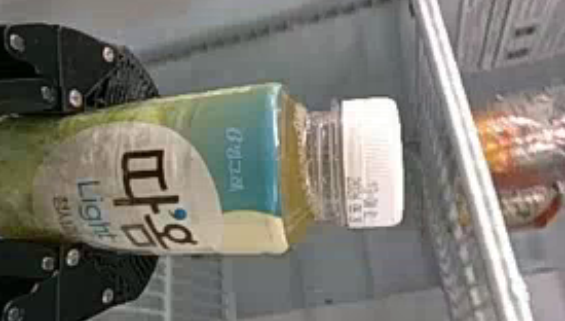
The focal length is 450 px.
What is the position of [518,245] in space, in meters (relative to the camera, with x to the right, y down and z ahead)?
(0.295, 0.107, 0.538)

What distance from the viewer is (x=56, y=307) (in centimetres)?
13.1

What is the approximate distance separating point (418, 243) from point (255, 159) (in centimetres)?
49.4

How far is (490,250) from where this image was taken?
22.3 cm

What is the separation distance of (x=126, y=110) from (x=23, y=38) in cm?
3.2

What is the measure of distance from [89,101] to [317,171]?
0.257 feet

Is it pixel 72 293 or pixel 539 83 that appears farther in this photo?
pixel 539 83

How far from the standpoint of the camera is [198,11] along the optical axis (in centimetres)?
35.1

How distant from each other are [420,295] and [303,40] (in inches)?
13.30

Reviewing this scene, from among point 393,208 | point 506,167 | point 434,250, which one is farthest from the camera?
point 434,250

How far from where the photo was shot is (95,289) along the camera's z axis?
5.76 inches

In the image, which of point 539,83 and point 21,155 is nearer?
point 21,155

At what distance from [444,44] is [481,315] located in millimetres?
218

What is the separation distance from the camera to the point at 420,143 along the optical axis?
56.5 centimetres

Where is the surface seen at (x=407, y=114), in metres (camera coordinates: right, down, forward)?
(0.148, -0.054, 0.522)

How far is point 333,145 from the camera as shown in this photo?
0.423 feet

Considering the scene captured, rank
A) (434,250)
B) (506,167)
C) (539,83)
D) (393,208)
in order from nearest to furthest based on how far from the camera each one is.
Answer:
1. (393,208)
2. (506,167)
3. (539,83)
4. (434,250)

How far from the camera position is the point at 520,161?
11.53 inches

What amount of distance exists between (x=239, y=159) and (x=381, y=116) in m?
0.043

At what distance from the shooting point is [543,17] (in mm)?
390

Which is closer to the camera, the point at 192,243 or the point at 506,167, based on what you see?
the point at 192,243

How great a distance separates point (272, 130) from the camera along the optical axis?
0.123 m

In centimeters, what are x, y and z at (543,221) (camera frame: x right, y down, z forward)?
(24.7, 5.7, 40.7)
